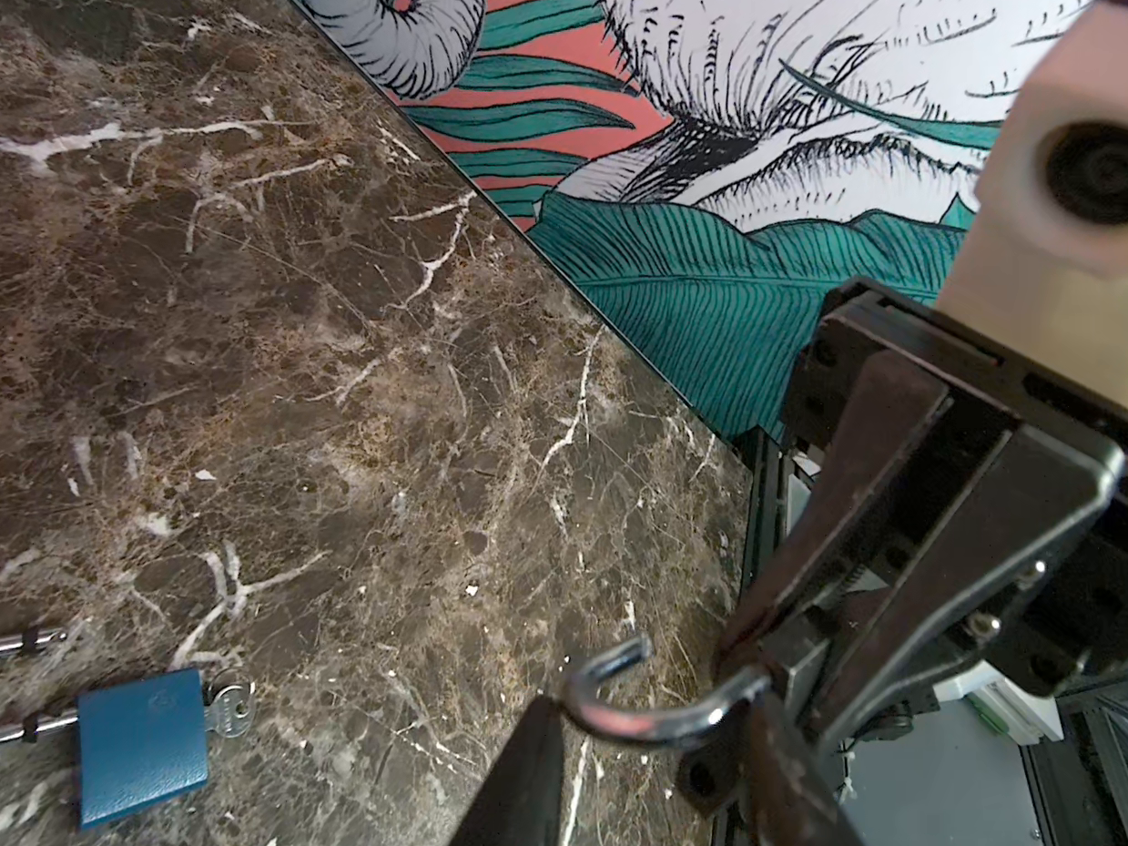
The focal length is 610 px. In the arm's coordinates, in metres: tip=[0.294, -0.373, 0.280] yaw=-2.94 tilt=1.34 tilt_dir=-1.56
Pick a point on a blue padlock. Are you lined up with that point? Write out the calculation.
Blue padlock: at (144, 722)
Going straight down, the gripper lands at: (639, 729)
Offset right in the image ≈ -0.045 m
Offset up in the image ≈ 0.055 m
Image right, in the arm's axes = (cos(yaw), sin(yaw)) = (cos(-2.94), sin(-2.94)) = (-0.980, -0.200)
Image up, in the arm's axes = (-sin(yaw), cos(yaw)) = (0.200, -0.980)
Move = offset right × image right + offset up × image up = -0.045 × (-0.980, -0.200) + 0.055 × (0.200, -0.980) = (0.055, -0.045) m
Goal = tip + move = (0.294, -0.373) + (0.055, -0.045) = (0.349, -0.418) m
Distance to move = √(0.055² + (-0.045)²) = 0.071 m
Lined up (within 0.02 m)? 0.071 ≥ 0.02, so no
